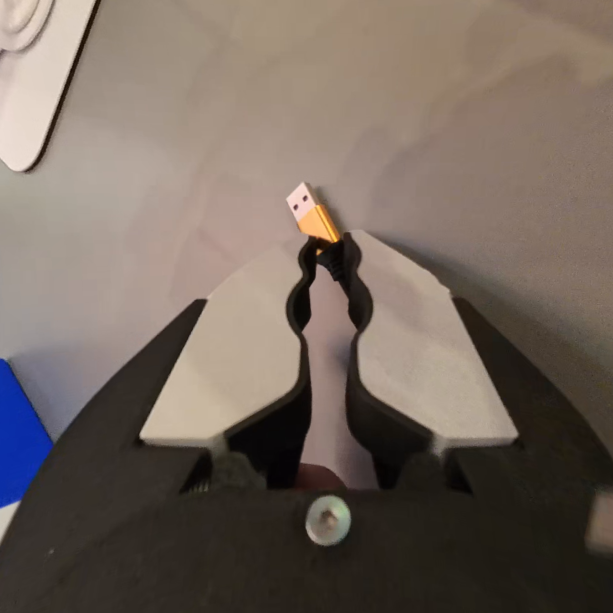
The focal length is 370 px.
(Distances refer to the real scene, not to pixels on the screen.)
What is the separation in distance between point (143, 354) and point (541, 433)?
0.079 meters

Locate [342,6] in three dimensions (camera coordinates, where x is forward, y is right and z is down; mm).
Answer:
(139, 16, -126)

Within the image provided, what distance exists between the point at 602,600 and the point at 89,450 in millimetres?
74

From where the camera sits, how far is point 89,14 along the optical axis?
223 mm

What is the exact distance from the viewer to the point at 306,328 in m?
0.155

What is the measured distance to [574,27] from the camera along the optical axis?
99mm

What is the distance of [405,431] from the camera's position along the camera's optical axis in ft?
0.219

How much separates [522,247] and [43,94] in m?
0.312

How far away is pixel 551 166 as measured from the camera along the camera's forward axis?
0.106 metres

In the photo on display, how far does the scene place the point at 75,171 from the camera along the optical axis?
23.9cm

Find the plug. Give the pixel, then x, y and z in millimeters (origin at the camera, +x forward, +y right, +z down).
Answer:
(314, 215), at (143, 4, -37)

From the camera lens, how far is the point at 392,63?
0.426 feet

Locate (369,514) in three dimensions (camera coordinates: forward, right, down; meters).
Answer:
(0.053, 0.009, 0.028)

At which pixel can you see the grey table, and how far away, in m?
(463, 64), 0.117 m

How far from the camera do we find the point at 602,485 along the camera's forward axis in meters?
0.057
